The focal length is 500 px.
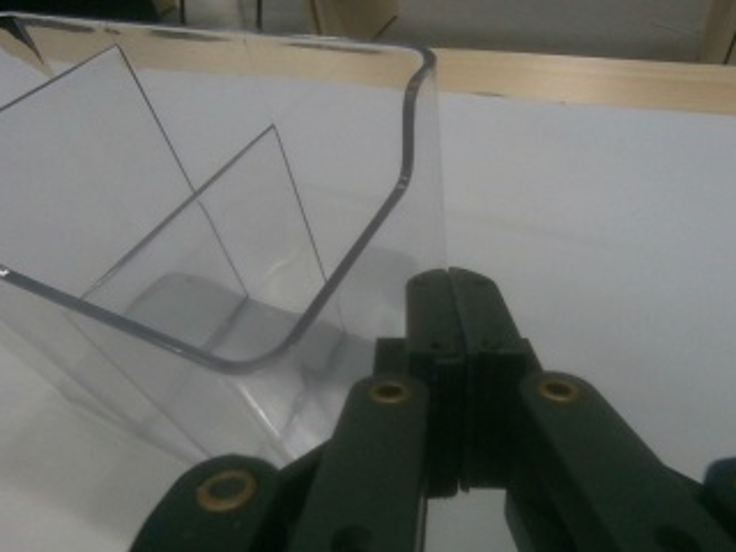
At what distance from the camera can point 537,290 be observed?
0.575ft

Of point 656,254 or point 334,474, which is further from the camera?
point 656,254

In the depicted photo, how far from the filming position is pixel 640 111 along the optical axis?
24.0 cm

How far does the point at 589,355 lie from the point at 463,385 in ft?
0.322

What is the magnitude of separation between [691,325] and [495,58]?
254mm

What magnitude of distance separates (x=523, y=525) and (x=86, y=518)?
0.133 meters

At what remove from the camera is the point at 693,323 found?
155mm

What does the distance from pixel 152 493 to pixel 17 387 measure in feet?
0.249

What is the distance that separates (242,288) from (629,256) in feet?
0.487

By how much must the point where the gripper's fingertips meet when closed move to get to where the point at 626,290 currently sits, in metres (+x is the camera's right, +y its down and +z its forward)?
(0.074, -0.001, 0.057)

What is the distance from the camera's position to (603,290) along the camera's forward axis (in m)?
0.170

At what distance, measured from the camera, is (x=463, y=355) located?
2.96 inches

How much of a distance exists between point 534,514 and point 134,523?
12.3 cm

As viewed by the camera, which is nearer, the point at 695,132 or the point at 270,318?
the point at 270,318

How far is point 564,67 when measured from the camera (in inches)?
12.66

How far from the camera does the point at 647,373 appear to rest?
0.481ft

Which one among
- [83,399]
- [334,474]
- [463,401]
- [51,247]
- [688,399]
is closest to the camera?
[334,474]

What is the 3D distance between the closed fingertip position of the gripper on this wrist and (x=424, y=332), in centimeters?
3.1

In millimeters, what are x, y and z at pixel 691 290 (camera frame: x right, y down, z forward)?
(111, 5, 164)

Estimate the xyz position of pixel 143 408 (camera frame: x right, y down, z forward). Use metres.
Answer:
(-0.056, 0.033, 0.129)

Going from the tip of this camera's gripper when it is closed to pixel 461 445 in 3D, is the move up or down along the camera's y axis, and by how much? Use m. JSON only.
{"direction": "down", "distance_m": 0.020}

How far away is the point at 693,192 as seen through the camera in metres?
0.196

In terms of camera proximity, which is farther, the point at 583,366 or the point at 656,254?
the point at 656,254

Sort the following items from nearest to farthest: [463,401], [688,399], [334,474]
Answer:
1. [334,474]
2. [463,401]
3. [688,399]

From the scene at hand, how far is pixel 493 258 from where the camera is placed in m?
0.189

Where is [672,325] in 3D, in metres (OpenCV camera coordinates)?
(0.100, 0.016, 0.156)

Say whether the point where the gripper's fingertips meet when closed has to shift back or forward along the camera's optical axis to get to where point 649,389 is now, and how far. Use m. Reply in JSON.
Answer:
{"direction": "forward", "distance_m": 0.032}
